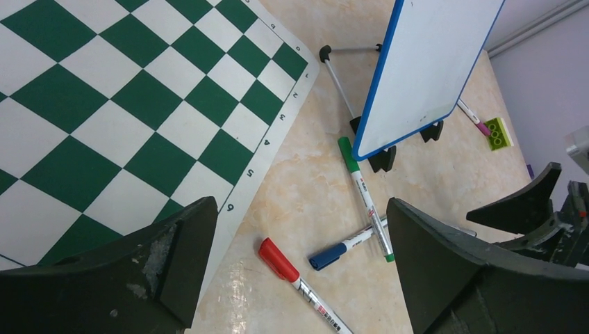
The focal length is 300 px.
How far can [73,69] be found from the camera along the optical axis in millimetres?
203

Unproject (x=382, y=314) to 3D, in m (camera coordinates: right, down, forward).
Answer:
(0.085, 0.150, 0.304)

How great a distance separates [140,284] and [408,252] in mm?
92

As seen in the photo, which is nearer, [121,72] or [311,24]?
[121,72]

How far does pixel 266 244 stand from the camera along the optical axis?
0.240 m

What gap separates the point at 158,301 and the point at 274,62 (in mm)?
279

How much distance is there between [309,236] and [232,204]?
0.267ft

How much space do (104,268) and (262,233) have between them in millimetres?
190

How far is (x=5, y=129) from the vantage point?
0.173 metres

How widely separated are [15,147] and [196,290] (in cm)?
14.8

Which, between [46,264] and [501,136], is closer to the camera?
[46,264]

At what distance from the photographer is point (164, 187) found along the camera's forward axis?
215 millimetres

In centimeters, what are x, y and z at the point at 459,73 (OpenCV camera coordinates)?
(23.2, -13.5, 43.1)

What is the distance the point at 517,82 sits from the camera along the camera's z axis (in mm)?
819

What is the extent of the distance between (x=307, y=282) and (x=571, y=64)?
2.889 ft

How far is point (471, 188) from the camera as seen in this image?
1.683ft

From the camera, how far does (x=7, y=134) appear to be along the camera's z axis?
0.172m

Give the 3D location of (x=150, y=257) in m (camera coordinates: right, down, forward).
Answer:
(-0.043, 0.026, 0.085)

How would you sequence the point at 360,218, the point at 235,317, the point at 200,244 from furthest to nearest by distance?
1. the point at 360,218
2. the point at 235,317
3. the point at 200,244

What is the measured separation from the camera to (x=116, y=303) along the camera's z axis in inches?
2.81

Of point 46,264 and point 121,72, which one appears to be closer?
point 46,264

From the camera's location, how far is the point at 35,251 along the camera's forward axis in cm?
16.4

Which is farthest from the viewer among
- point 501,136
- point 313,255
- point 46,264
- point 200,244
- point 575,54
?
point 575,54
